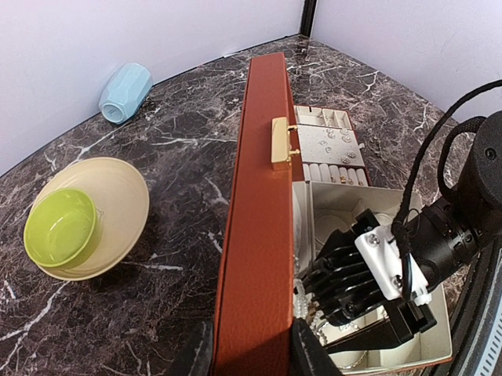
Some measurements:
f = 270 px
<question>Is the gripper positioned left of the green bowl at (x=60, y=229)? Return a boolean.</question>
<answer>False</answer>
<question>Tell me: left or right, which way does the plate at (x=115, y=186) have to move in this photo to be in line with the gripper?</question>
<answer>Right</answer>
